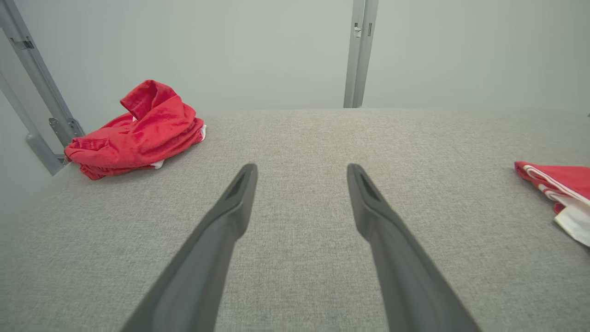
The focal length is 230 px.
depth at the spot at pixel 189,264:
6.3 cm
the spot at pixel 204,166 range from camera:
28.5 cm
the spot at pixel 356,256 distance to camera:
18.8 cm
depth of the spot at pixel 140,197:
24.4 cm
